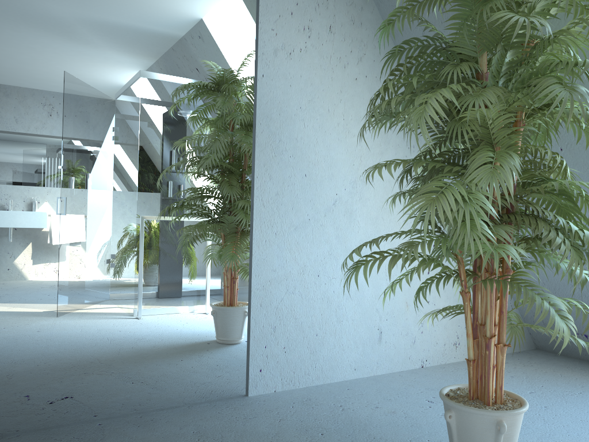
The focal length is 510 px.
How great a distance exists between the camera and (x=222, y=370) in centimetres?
238

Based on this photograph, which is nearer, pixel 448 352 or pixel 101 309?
pixel 101 309

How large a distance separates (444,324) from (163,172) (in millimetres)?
1926

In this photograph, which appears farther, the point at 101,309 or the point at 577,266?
the point at 101,309

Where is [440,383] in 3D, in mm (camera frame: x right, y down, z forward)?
(784, 868, 2733)

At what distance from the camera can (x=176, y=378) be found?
2273 millimetres

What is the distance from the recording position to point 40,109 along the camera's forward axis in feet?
6.50

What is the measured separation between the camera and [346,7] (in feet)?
8.90

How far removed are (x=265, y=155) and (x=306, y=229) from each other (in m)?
0.43

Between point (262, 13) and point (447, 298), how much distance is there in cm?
196

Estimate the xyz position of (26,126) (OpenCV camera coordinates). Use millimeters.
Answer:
(-1028, -363, 1959)

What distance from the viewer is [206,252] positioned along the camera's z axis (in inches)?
92.1

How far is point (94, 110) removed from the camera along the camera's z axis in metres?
2.08

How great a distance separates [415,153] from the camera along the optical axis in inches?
117

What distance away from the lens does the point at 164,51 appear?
2.23 metres

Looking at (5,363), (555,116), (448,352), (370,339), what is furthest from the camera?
(448,352)

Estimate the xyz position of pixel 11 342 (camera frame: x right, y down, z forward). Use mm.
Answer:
(-1077, 463, 1939)

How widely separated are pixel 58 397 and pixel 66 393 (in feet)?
0.09

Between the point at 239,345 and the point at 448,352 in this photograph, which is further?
the point at 448,352

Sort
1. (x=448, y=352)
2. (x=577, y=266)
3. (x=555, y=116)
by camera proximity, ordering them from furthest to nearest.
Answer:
1. (x=448, y=352)
2. (x=555, y=116)
3. (x=577, y=266)

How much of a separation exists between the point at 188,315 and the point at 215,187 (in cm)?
59

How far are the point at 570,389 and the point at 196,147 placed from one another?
2278 millimetres

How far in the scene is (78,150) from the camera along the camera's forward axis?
2054 millimetres
